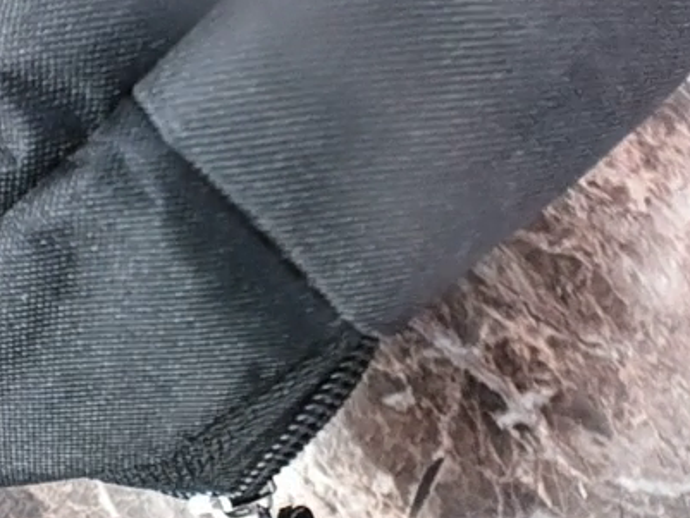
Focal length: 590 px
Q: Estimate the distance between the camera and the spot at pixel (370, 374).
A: 123 mm
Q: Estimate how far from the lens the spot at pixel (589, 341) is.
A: 115 mm
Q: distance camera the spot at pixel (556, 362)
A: 116 mm
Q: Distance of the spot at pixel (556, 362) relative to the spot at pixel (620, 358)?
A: 14 mm
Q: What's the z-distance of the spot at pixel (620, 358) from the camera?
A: 114 mm
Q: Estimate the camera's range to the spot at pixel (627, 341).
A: 113 mm
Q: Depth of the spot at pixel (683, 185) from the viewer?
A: 108 mm
